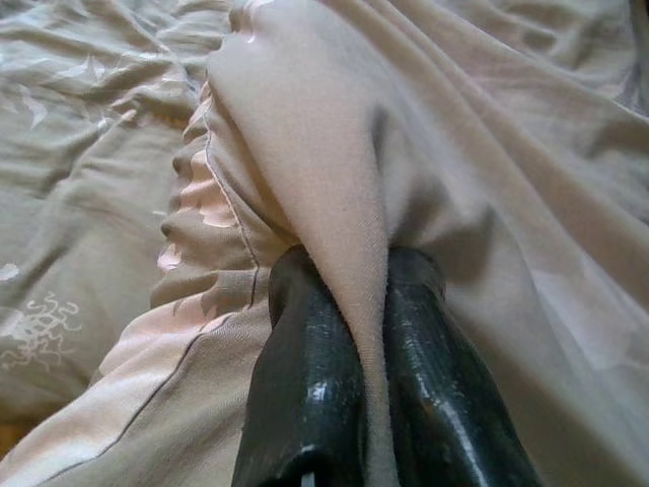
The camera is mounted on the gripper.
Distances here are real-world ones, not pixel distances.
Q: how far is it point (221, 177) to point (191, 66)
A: 0.371 m.
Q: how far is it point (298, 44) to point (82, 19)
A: 0.445 m.
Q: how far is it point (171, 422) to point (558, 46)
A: 0.392 m.
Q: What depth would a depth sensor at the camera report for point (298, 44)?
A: 0.130 m.
